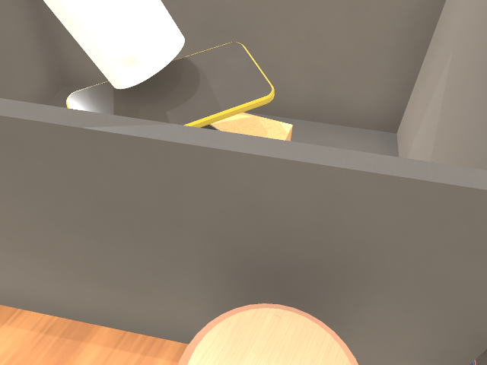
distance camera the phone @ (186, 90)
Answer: 332 mm.
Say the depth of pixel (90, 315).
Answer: 268 mm.
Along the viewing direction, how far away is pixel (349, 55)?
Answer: 377 mm.
